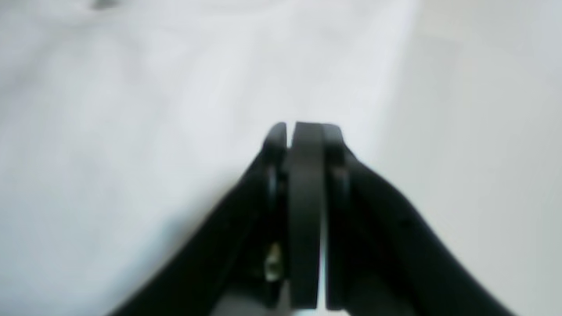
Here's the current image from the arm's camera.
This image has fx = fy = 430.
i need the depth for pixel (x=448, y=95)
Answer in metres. 0.212 metres
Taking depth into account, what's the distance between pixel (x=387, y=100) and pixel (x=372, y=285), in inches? 5.8 inches
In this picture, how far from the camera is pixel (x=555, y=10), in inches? 9.7 inches
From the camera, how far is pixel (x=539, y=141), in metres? 0.192 metres
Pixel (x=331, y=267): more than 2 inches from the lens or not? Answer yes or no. yes
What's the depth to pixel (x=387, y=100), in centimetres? 21.2 centimetres
